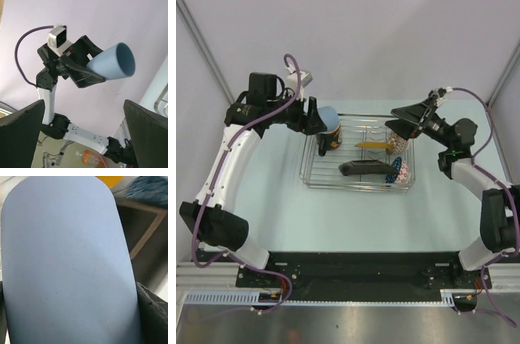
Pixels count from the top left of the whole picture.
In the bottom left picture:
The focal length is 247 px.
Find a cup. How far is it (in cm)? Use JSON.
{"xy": [70, 288], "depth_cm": 10.2}
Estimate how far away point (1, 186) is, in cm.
43.5
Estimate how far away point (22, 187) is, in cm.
12.7
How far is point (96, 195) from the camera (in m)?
0.126
